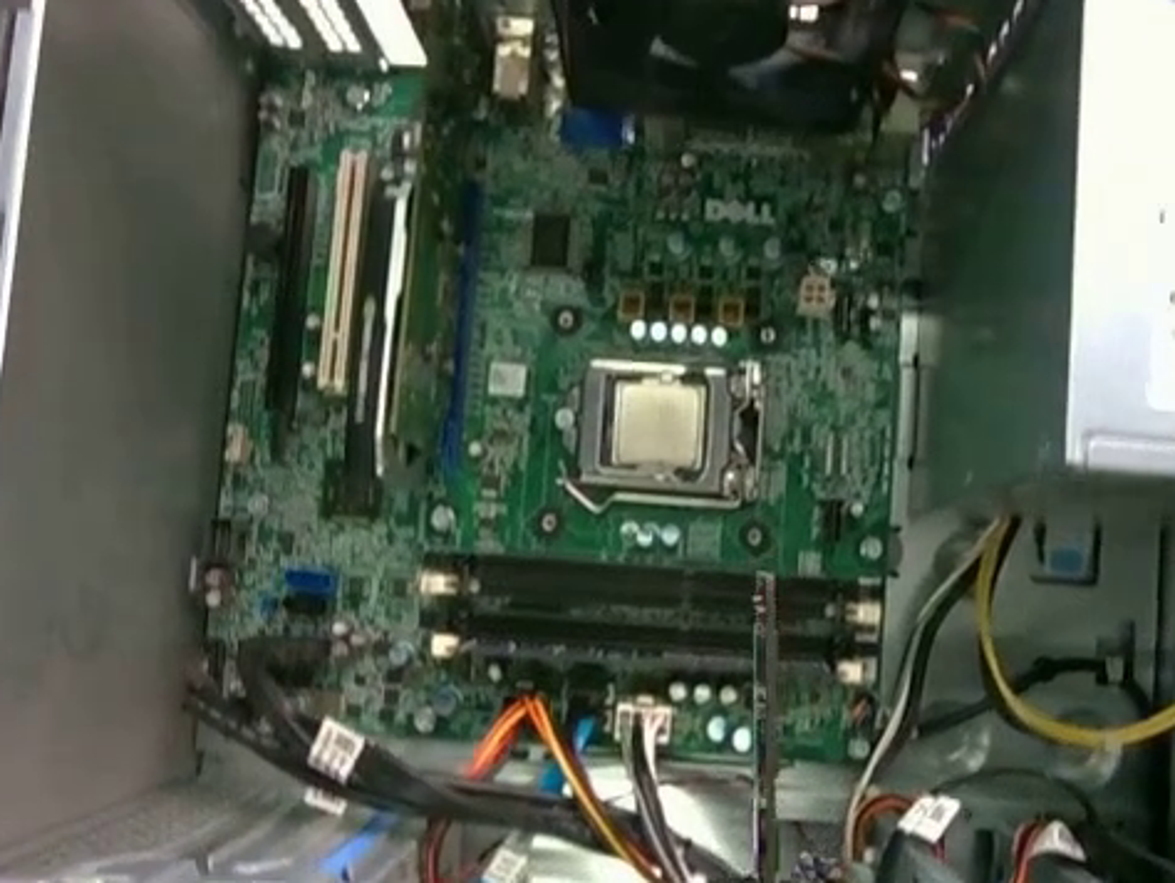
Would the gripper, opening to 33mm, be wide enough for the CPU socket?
No.
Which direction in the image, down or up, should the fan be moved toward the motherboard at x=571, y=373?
Down.
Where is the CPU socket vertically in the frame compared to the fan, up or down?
Down.
